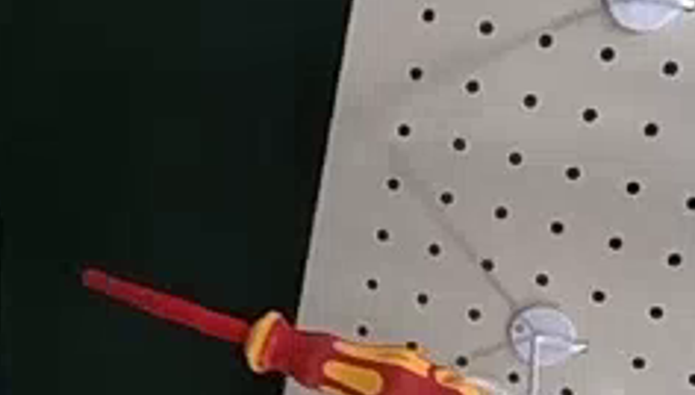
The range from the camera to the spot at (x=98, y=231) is 420 mm.
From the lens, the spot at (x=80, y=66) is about 395 mm away.
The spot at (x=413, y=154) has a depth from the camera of 329 mm.
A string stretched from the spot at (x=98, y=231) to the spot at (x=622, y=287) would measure 316 mm.
